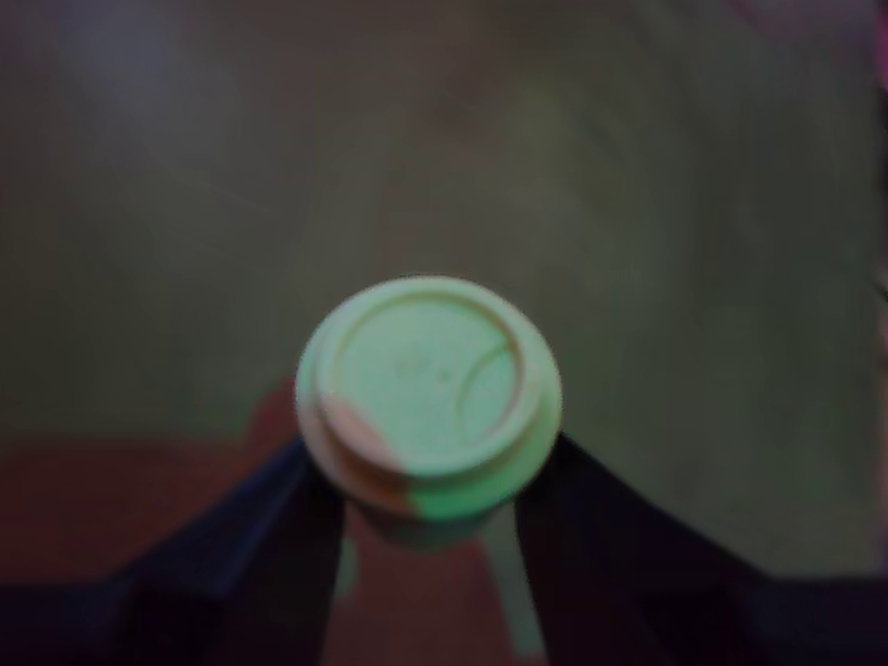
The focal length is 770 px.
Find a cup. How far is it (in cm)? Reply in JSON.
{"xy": [429, 382], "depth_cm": 9.0}
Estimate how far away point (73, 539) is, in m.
0.189
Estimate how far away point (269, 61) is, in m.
0.277
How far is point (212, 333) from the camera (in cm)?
22.0
